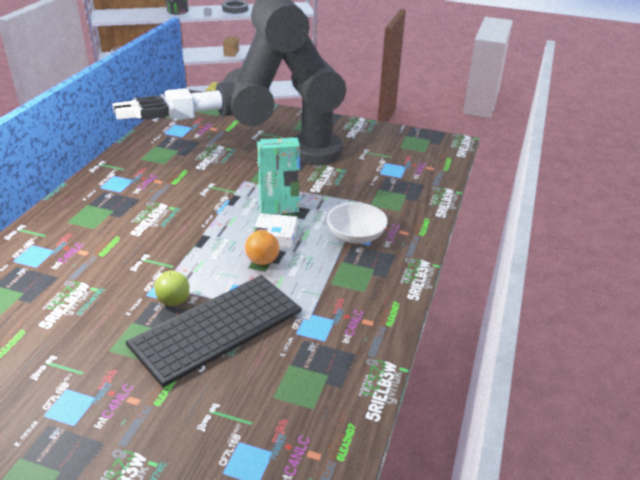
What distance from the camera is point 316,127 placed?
1692 mm

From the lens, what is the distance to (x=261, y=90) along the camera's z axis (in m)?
1.581

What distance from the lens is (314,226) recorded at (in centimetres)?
149.6

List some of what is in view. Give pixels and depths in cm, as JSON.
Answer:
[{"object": "box", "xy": [279, 175], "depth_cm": 147.6}]

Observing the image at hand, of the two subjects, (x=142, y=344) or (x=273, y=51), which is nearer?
(x=142, y=344)

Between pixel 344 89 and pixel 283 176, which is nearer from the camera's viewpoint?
pixel 283 176

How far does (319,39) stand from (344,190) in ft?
10.387

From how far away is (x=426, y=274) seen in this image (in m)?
1.367

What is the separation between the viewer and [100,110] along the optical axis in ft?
5.605

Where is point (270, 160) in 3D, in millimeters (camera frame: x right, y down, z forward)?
(-109, -176, 1450)

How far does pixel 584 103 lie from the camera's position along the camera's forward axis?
12.358 feet

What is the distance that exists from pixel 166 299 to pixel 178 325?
0.209 feet

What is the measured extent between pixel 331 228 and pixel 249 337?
1.139 feet

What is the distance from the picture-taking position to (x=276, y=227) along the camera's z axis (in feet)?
4.723

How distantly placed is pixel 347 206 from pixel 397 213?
13.1 centimetres

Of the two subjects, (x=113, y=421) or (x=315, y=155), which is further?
(x=315, y=155)

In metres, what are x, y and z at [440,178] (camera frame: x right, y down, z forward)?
(0.310, -0.158, 1.688)

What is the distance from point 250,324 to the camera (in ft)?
3.955
